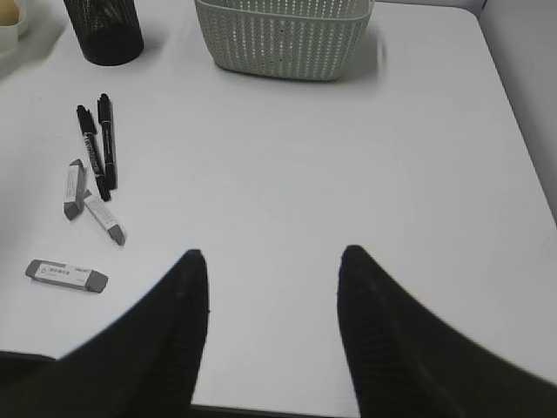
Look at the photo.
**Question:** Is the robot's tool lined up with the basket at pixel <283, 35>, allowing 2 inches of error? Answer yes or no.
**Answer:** yes

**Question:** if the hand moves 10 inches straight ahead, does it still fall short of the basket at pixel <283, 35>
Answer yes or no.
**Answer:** yes

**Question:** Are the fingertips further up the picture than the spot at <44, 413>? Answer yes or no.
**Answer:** yes

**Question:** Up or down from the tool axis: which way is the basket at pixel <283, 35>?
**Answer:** up

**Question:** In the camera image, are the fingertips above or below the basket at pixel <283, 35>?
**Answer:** below

